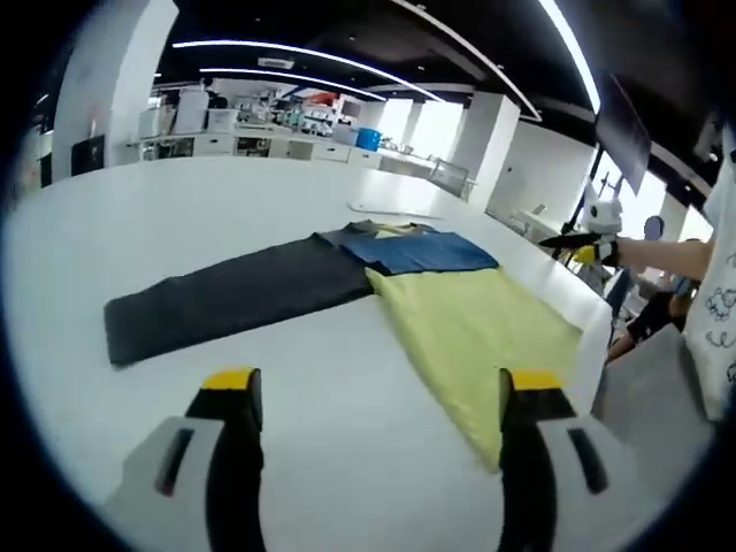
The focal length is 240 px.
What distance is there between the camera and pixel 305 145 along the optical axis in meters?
2.272

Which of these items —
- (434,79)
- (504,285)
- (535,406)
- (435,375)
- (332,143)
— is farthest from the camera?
(434,79)

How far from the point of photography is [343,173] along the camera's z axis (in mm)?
878

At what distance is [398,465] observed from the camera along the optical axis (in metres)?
0.127

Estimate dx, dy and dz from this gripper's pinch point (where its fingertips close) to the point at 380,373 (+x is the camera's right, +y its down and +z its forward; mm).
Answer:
(4, 40, 72)

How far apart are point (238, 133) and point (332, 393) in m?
2.507

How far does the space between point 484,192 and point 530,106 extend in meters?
2.176

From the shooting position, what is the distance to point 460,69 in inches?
122.75

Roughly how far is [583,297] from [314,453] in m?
0.773

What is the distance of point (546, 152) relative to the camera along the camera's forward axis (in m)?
3.775

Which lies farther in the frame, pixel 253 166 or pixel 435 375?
pixel 253 166

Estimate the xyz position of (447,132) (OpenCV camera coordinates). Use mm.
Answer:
(1708, -3330, 5090)

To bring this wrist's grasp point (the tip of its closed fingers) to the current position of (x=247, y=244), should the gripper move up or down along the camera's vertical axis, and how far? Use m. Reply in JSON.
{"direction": "up", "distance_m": 0.085}

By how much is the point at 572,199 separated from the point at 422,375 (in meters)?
5.287

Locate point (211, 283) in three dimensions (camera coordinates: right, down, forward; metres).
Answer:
(-0.182, 0.016, 0.218)

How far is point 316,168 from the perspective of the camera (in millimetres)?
864

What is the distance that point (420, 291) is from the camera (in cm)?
31.5

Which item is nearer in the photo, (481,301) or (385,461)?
(385,461)

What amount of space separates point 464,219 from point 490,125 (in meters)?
4.164

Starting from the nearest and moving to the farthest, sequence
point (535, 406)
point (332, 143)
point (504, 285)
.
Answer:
point (535, 406) → point (504, 285) → point (332, 143)

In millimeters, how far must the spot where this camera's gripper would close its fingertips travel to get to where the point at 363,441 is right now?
73

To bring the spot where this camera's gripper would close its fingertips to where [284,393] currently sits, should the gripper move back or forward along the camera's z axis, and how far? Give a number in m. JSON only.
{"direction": "forward", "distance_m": 0.030}

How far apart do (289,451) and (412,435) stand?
0.091 meters

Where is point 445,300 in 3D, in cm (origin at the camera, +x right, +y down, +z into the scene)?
(9.1, 4.3, 31.6)

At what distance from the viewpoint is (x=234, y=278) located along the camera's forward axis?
236 mm

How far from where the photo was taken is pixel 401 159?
9.886 feet

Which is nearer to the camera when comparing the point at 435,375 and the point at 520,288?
the point at 435,375
